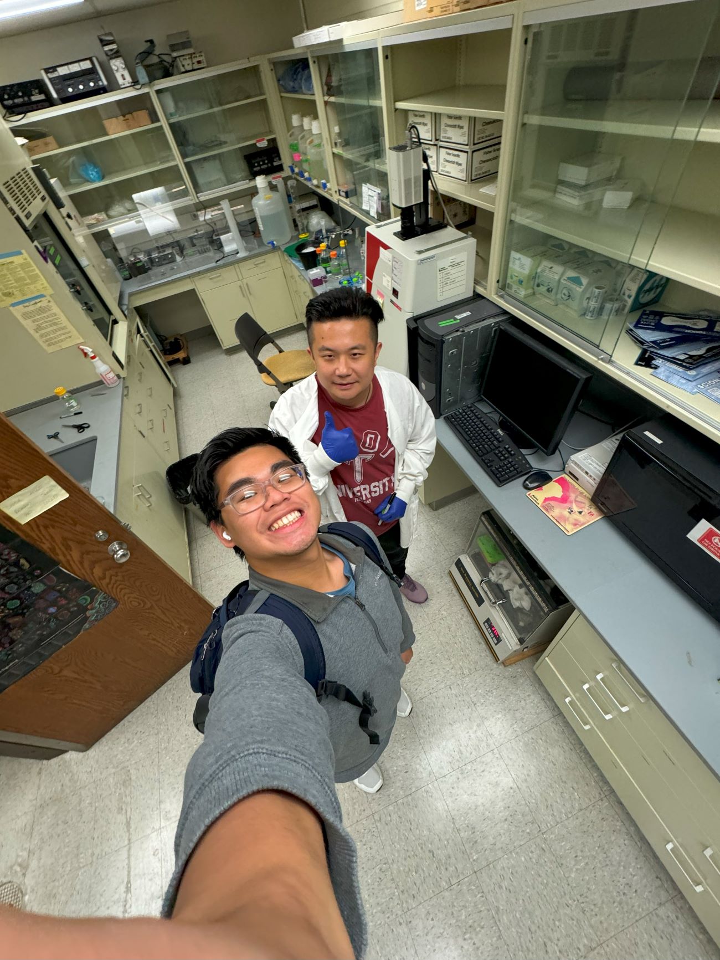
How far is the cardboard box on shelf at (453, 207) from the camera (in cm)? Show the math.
Edges: (430, 204), (475, 220)
Physical size: about 26.6 cm
Size in the image = sqrt((475 - 430)^2 + (220 - 204)^2) = 48 px
Focal length: about 390 px
Distance from the camera = focal length * physical size / size in the image = 390 * 26.6 / 48 = 216.1 cm
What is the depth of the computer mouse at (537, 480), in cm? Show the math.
Edges: (523, 488), (548, 472)
Physical size: about 12.1 cm
Size in the image = sqrt((548 - 523)^2 + (488 - 472)^2) = 30 px
Distance from the camera = focal length * physical size / size in the image = 390 * 12.1 / 30 = 157.3 cm
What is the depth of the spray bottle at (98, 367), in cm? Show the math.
Edges: (80, 345), (116, 386)
Physical size: about 32.5 cm
Size in the image = sqrt((116 - 80)^2 + (386 - 345)^2) = 55 px
Distance from the camera = focal length * physical size / size in the image = 390 * 32.5 / 55 = 230.5 cm
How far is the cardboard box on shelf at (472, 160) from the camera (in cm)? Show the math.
Edges: (437, 164), (499, 162)
Physical size: about 28.4 cm
Size in the image = sqrt((499 - 437)^2 + (164 - 162)^2) = 62 px
Distance from the camera = focal length * physical size / size in the image = 390 * 28.4 / 62 = 178.6 cm
